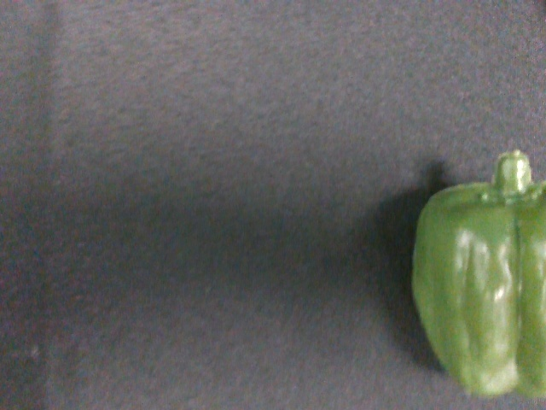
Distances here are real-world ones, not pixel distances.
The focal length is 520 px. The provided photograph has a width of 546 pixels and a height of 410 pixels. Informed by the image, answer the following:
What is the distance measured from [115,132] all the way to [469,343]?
12.1cm

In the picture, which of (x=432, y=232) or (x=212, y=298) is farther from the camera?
(x=212, y=298)

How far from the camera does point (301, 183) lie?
0.17m

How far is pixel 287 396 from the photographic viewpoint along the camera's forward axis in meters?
0.17

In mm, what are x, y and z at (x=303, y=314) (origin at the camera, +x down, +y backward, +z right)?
(35, -166, 9)

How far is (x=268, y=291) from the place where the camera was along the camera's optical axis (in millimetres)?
166

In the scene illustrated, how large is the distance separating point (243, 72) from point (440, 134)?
0.215 feet

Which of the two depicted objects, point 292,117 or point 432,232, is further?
point 292,117

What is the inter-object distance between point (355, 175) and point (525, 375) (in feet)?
0.24

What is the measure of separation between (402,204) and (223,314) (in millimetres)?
67

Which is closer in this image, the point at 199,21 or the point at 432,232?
the point at 432,232

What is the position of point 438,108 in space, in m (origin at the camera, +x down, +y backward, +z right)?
(-0.031, -0.165, 0.052)

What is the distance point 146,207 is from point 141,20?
59mm

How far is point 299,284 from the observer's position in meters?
0.17

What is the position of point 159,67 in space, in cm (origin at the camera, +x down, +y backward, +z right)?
(-4.4, -16.7, -3.7)

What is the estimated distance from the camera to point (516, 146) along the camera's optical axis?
0.17 m

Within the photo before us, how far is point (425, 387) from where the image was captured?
16.5cm

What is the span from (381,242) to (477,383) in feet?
0.16

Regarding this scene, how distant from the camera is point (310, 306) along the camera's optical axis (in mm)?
166

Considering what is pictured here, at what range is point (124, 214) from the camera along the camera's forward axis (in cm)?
16.7

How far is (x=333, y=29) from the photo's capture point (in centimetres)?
16.6
